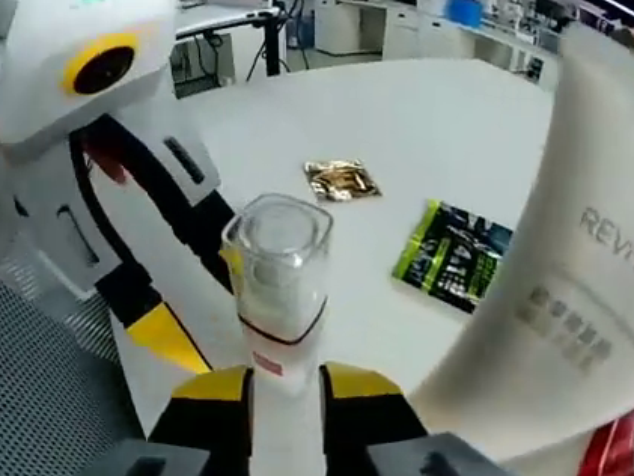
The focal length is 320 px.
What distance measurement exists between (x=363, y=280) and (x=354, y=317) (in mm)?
31

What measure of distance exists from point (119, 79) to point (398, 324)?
0.202 metres

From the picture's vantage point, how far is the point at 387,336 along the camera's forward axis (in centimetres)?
19.5

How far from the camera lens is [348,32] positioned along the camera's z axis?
3002mm

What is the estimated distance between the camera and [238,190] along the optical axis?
295mm

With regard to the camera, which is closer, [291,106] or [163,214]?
[163,214]

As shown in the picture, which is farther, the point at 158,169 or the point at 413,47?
the point at 413,47

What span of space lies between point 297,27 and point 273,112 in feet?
11.837

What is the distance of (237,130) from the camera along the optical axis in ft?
1.257

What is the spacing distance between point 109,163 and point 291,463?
0.589 feet

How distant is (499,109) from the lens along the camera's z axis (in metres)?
0.515

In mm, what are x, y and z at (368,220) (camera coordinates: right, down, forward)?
(44, -15, 271)

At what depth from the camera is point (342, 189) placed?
301mm

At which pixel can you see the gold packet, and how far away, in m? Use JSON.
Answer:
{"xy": [342, 180], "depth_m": 0.312}

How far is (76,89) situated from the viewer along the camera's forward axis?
0.215 feet

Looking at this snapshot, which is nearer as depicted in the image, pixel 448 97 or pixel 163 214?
pixel 163 214

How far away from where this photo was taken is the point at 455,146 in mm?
379

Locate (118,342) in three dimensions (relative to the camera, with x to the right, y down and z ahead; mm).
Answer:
(-133, 73, 176)
